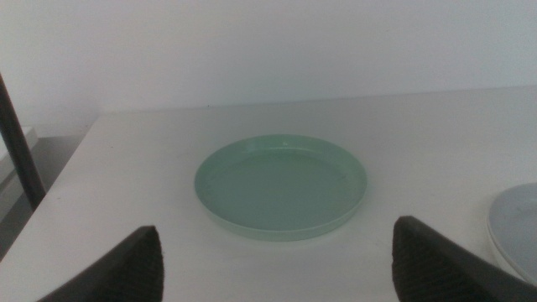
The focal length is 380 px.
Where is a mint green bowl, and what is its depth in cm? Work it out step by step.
Position in the image: (281, 186)
Edges: (195, 187), (366, 187)
Size in pixels = 366 - 195 = 171 px
Real size ~ 18.1 cm
Distance = focal length * real size / size in pixels = 380 * 18.1 / 171 = 40.2 cm
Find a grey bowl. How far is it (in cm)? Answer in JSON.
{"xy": [516, 231], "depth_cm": 34.6}
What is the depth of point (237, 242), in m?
0.351
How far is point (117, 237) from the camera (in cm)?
36.1
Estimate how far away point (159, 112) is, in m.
0.624
